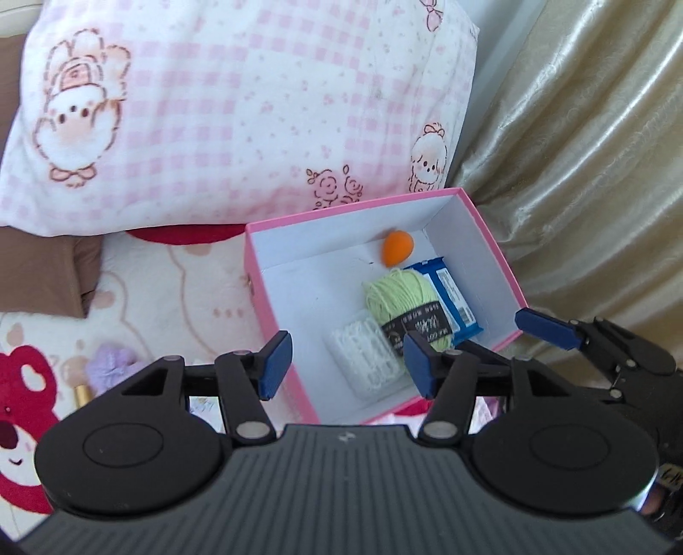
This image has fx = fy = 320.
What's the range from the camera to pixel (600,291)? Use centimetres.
Around 49.0 cm.
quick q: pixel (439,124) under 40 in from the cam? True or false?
True.
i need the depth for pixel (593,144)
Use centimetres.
Around 40.5 cm.
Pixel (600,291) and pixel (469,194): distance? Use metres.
Around 0.373 m.
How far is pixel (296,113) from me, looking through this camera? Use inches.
Around 13.3 in.
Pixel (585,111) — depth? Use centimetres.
Around 42.2 cm.
